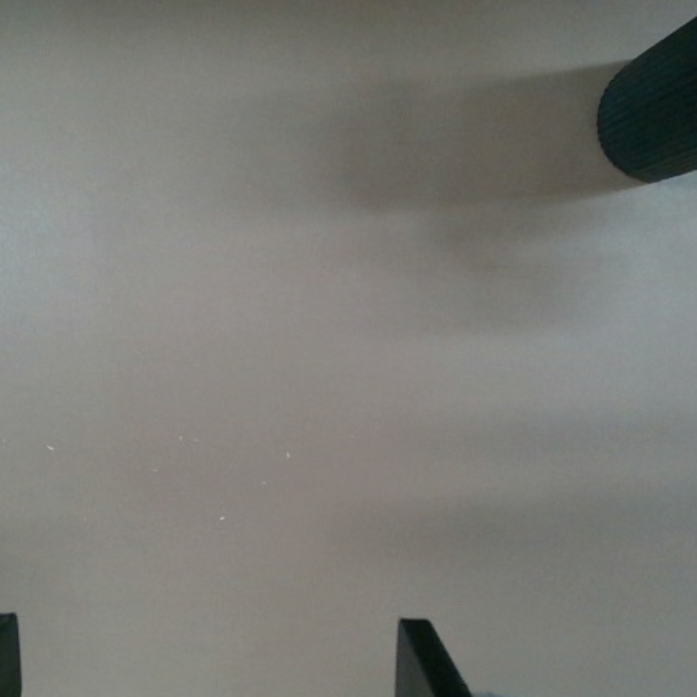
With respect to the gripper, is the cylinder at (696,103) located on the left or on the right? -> right
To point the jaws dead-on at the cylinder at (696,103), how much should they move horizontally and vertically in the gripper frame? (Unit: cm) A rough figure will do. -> right 27 and up 21
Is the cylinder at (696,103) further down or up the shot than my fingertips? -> up
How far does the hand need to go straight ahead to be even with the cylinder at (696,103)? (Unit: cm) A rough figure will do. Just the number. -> 24
